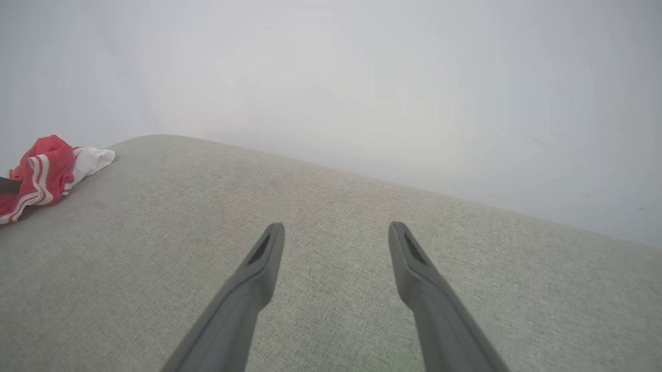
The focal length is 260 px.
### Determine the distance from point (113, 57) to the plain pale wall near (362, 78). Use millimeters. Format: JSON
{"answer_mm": 741}

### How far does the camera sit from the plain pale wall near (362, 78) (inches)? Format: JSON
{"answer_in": 15.7}

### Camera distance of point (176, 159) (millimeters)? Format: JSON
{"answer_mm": 393}

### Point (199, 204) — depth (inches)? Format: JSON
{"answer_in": 11.3}

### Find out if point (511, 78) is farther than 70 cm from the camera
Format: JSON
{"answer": false}

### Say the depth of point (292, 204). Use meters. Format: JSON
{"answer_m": 0.280}

